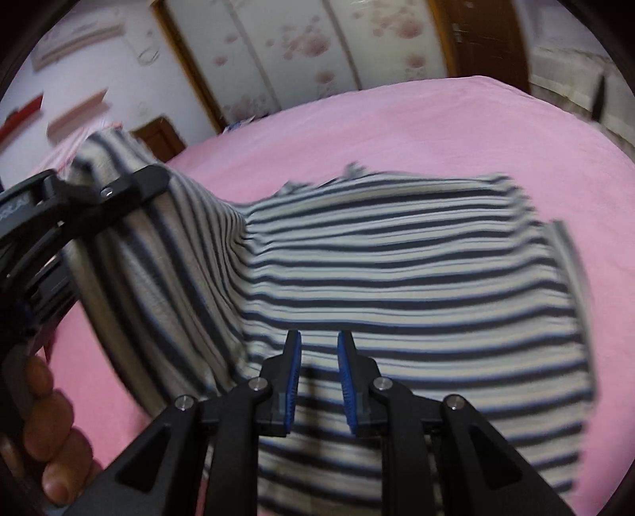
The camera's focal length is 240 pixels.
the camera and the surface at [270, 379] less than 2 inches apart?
no
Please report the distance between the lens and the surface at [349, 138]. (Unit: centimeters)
Looks like 48.7 centimeters.
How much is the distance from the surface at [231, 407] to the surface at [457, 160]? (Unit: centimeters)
Close to 38.0 centimeters.
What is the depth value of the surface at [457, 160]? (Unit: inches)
Looks like 11.3 inches.
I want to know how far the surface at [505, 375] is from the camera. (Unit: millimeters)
Somewhere near 110 millimeters.
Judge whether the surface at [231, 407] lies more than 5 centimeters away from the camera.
yes
